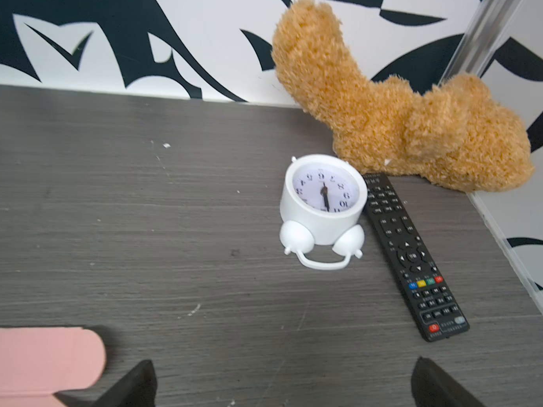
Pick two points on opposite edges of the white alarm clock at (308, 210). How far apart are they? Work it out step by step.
True span ≈ 8.1 cm
Opposite edges: (280, 209), (359, 214)
Span in pixels = √((359 - 280)² + (214 - 209)²) = 79 px
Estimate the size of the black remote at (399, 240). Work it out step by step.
True span ≈ 17.9 cm
Opposite edges: (365, 174), (448, 336)
Span in pixels = √((448 - 365)² + (336 - 174)²) = 182 px
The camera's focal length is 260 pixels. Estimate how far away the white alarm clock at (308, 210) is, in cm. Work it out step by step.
Depth = focal length × true span / span in pixels = 260 × 8.1 / 79 = 26.7 cm
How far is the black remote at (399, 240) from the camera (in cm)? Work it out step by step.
Depth = focal length × true span / span in pixels = 260 × 17.9 / 182 = 25.6 cm
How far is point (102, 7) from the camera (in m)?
0.367
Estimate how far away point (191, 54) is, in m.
0.416
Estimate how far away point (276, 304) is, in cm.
23.5
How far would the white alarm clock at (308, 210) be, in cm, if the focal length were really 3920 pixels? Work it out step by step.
Depth = focal length × true span / span in pixels = 3920 × 8.1 / 79 = 401.9 cm
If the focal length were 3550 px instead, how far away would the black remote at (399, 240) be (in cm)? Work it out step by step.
Depth = focal length × true span / span in pixels = 3550 × 17.9 / 182 = 349.1 cm
